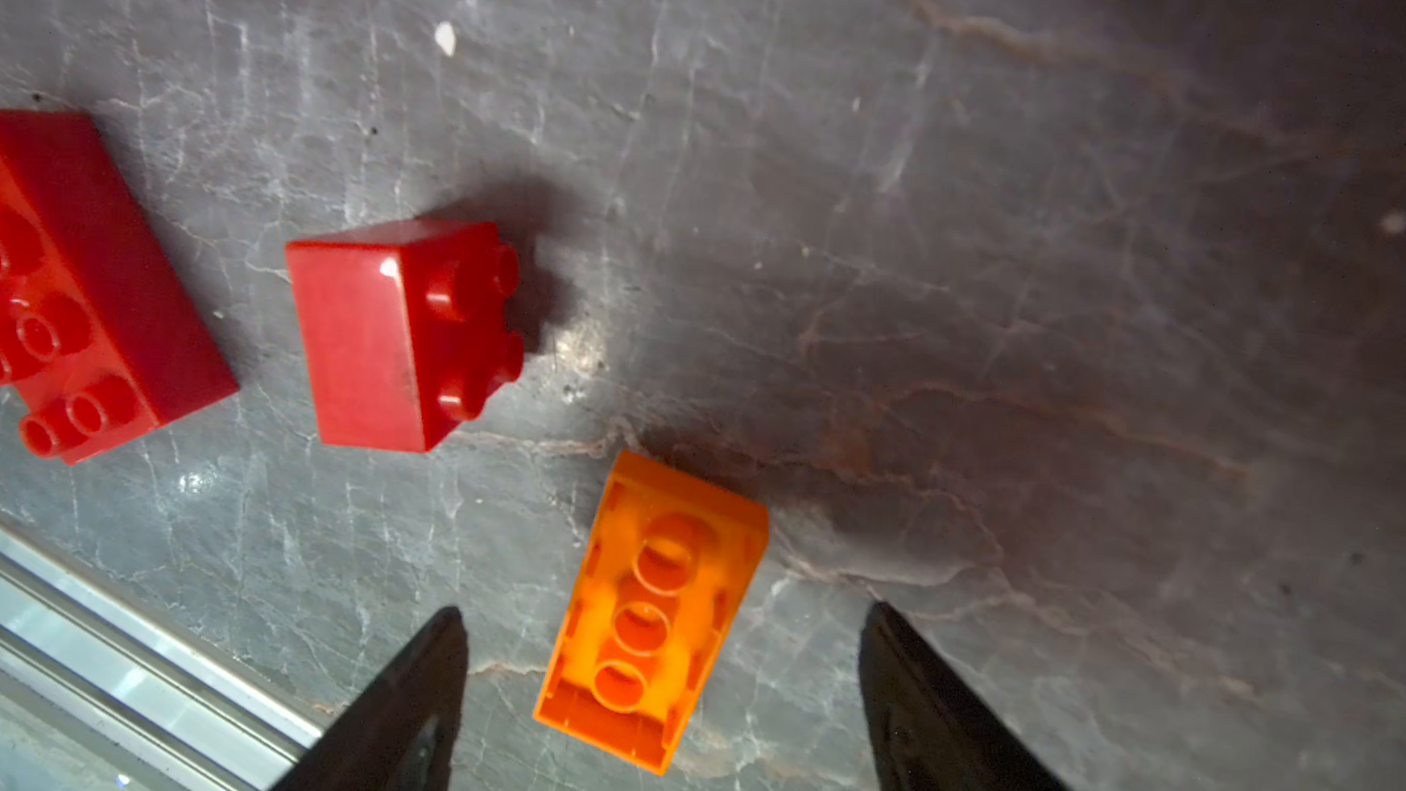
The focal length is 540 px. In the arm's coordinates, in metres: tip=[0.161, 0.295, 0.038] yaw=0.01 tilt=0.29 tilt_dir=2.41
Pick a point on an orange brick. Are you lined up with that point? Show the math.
Orange brick: at (679, 539)
Where the gripper would land: (667, 581)
Error right in the image ~ 0.003 m
Error up in the image ~ 0.009 m
Image right, in the arm's axes = (cos(yaw), sin(yaw)) = (cos(0.01), sin(0.01)) = (1.000, 0.010)
Image up, in the arm's axes = (-sin(yaw), cos(yaw)) = (-0.010, 1.000)
Move = error right * image right + error up * image up = 0.003 * (1.000, 0.010) + 0.009 * (-0.010, 1.000) = (0.003, 0.009) m
Target = tip + move = (0.161, 0.295) + (0.003, 0.009) = (0.164, 0.304) m
Distance to move = sqrt(0.003**2 + 0.009**2) = 0.009 m
Lined up (within 0.02 m)? 0.009 < 0.02, so yes
